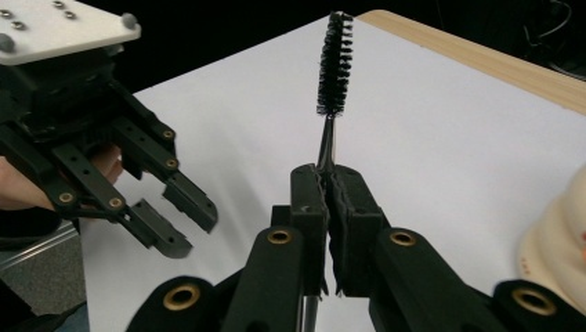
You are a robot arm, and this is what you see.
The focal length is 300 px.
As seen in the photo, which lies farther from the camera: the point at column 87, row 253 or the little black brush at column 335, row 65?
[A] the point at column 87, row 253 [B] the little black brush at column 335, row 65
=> [A] the point at column 87, row 253
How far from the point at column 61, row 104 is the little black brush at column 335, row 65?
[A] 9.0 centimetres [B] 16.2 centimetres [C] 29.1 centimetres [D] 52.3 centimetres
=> [B] 16.2 centimetres
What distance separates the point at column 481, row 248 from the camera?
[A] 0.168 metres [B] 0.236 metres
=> [B] 0.236 metres
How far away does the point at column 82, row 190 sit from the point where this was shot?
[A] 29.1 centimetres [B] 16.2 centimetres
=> [B] 16.2 centimetres
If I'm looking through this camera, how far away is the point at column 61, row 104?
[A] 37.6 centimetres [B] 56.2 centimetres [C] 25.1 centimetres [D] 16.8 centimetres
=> [D] 16.8 centimetres
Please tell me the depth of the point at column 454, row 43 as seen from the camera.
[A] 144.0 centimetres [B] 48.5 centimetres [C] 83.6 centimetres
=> [B] 48.5 centimetres
